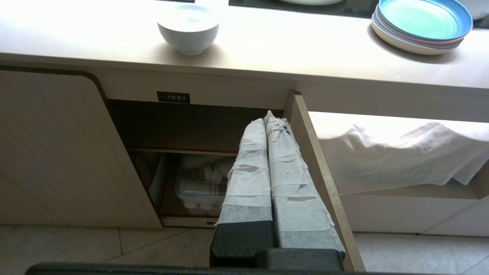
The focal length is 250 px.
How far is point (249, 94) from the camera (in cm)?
51.8
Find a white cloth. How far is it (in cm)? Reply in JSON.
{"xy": [401, 152], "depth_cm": 80.5}
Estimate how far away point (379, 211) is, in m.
1.030
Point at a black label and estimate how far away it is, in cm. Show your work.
Position in the image: (173, 97)
Endpoints: (157, 96), (190, 98)
Apparent span = sqrt((190 - 157)**2 + (98 - 96)**2) = 33 px
Real span ~ 6.9 cm
Depth = focal length * real span / apparent span = 250 * 6.9 / 33 = 52.3 cm
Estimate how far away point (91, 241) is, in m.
1.134
